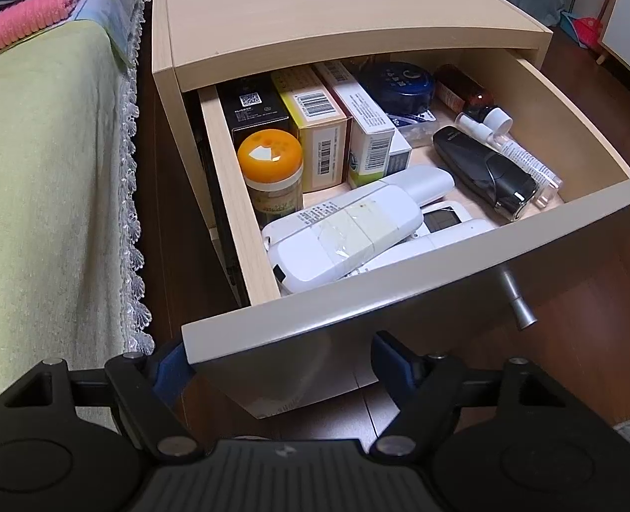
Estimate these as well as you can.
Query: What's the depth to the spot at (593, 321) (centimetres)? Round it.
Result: About 61 cm from the camera.
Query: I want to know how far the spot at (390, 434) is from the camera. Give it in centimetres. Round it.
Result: Approximately 7 cm.
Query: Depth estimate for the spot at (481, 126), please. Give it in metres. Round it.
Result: 0.35 m from the camera.
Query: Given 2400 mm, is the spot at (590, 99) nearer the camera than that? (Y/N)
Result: Y
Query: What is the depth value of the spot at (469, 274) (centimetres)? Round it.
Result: Depth: 13 cm.
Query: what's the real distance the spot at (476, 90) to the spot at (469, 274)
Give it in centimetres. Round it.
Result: Around 33 cm, point to point.
